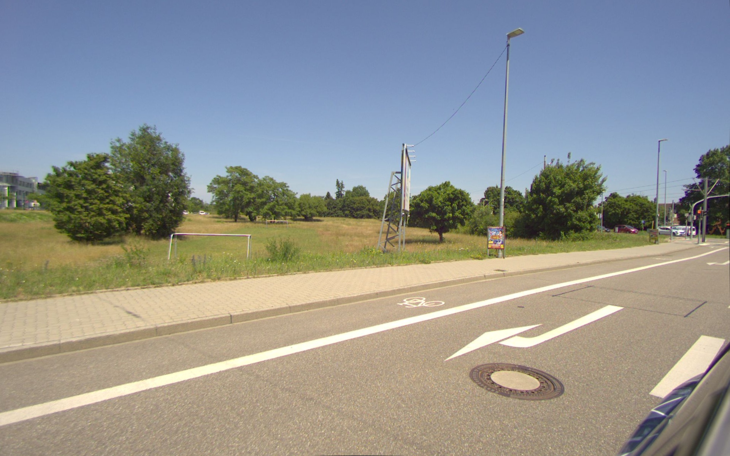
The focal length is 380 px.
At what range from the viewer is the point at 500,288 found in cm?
863

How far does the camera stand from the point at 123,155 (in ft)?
146

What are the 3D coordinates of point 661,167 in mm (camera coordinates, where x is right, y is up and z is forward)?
(25542, 4599, 31979)

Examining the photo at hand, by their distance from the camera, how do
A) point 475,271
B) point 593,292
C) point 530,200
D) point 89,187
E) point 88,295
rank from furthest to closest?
point 530,200 → point 89,187 → point 475,271 → point 593,292 → point 88,295

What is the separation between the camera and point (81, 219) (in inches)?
1379

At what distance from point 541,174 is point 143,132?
172ft

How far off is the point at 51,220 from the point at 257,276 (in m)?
35.5

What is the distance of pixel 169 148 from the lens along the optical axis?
159ft

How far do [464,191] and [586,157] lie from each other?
67.7 ft

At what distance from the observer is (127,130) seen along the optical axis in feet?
148

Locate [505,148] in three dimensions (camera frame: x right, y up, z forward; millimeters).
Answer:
(5848, 2896, 15165)

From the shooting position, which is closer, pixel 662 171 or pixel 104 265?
pixel 104 265

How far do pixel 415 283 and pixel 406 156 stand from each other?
17302mm

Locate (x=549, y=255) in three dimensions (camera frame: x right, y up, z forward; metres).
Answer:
(8.46, -1.35, 16.90)

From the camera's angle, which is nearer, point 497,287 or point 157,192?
point 497,287

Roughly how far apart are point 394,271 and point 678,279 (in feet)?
26.8

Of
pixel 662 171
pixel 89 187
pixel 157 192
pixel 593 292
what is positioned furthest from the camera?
pixel 157 192

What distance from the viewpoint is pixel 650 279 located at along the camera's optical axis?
10.7m

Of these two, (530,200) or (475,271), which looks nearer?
(475,271)

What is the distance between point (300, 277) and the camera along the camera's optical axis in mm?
8684

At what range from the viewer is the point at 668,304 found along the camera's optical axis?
7.21 metres

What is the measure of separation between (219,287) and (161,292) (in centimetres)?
102

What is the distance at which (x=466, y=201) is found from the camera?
42804 millimetres
